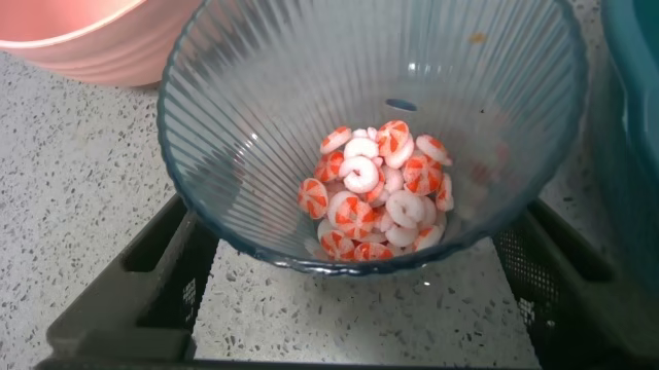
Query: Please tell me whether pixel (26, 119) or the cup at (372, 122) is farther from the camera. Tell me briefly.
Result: Pixel (26, 119), it's more distant.
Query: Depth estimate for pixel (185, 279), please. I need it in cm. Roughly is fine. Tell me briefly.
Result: That's 8 cm.
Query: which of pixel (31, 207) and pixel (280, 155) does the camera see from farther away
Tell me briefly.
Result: The more distant is pixel (31, 207).
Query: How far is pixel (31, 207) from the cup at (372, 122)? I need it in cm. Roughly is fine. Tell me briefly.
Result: Estimated: 22 cm.
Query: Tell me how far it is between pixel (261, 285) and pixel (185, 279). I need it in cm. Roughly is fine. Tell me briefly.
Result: Straight line: 8 cm.
